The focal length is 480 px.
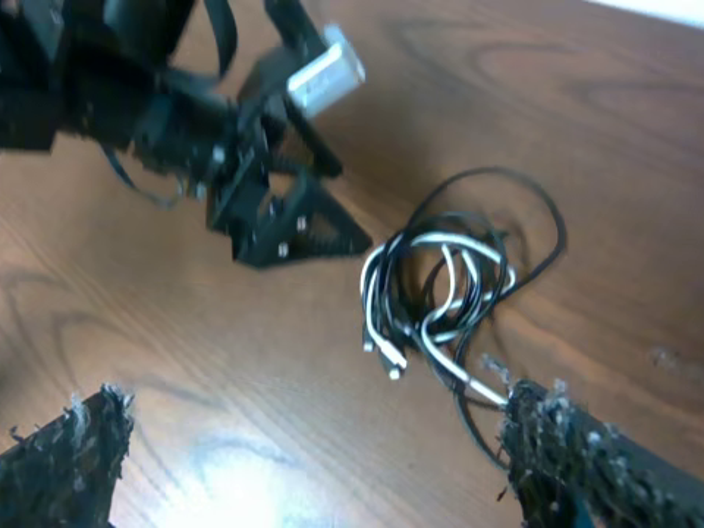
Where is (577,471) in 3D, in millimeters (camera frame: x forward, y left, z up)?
(73, -33, -30)

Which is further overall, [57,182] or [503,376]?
[57,182]

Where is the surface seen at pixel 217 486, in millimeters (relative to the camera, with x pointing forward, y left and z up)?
(394, 114, -189)

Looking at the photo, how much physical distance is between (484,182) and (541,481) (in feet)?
1.30

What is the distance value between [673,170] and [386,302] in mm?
274

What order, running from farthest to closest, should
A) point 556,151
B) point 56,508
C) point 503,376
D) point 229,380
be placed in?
point 556,151 → point 229,380 → point 503,376 → point 56,508

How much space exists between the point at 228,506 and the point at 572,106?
0.47 m

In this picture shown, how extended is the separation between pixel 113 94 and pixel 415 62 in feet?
1.17

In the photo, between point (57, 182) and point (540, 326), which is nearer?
point (540, 326)

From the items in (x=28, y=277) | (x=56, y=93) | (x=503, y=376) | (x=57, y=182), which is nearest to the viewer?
(x=56, y=93)

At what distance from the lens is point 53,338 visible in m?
0.46

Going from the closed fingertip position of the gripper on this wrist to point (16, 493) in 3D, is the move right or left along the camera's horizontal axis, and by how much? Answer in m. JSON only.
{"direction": "left", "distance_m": 0.033}

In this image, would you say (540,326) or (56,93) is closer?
(56,93)

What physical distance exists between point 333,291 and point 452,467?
17.4 cm

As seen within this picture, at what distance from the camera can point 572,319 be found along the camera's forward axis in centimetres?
40.5

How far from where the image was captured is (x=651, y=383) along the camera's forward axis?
38.2 cm

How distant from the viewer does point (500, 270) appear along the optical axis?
0.38 metres

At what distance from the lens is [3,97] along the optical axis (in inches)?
7.39

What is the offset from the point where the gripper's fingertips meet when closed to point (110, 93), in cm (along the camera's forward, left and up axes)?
(14.2, 11.6, 12.4)

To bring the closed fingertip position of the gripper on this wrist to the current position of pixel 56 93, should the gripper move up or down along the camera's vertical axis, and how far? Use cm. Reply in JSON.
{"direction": "up", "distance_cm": 11.4}

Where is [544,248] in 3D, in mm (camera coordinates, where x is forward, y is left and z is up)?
(427, -164, 13)

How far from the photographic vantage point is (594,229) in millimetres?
426

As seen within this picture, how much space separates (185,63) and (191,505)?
1.588 feet

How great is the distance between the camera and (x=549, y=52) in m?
0.49

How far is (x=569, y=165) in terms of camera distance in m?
0.45

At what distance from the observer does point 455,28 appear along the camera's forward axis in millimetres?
518

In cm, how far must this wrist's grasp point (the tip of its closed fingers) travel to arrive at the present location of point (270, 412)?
33.5
